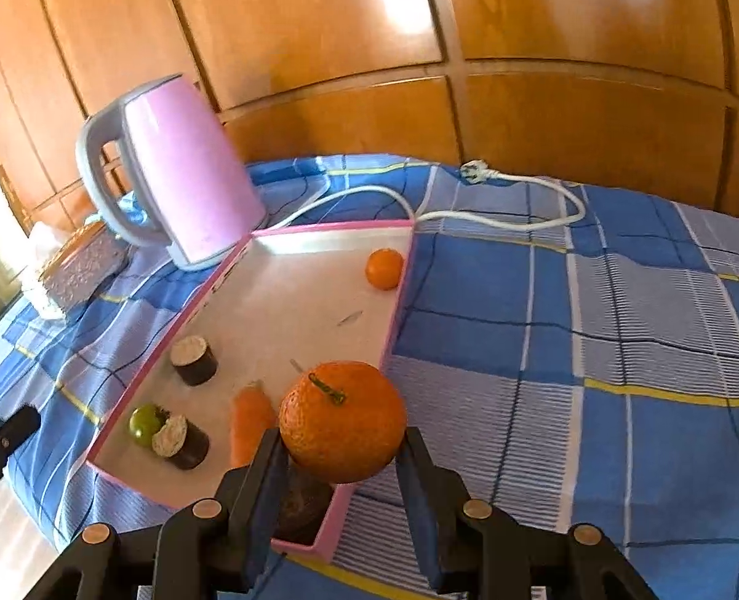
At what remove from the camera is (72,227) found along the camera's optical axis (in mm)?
925

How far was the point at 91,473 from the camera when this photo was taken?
0.220 metres

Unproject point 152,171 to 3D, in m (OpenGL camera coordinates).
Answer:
(-0.241, 0.152, -0.361)

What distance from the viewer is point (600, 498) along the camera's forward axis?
0.156 meters

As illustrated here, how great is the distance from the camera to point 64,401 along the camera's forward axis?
299 mm

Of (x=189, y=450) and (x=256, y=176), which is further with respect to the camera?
(x=256, y=176)

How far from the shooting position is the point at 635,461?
0.166 metres

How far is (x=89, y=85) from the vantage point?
0.549 metres

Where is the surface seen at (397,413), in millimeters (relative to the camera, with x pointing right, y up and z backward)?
(8, -33, -106)

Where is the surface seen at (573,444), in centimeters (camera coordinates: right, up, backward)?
(12.2, -8.1, -18.8)

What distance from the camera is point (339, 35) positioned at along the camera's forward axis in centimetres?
41.5

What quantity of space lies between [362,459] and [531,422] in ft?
0.499

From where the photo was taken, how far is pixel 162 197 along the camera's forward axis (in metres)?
0.380

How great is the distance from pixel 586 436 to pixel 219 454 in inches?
9.26

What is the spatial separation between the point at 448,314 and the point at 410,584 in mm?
199

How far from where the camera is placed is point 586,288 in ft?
0.936

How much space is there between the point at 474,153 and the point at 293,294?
0.317 meters

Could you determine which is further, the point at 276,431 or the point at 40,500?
the point at 40,500

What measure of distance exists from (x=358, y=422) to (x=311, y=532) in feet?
0.325

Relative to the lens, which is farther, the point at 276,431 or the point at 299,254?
the point at 299,254

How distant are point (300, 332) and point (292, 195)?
1.016 ft

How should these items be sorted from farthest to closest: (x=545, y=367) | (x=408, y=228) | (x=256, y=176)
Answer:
(x=256, y=176) > (x=408, y=228) > (x=545, y=367)

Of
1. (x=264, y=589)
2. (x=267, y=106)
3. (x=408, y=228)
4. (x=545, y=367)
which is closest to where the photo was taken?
(x=264, y=589)
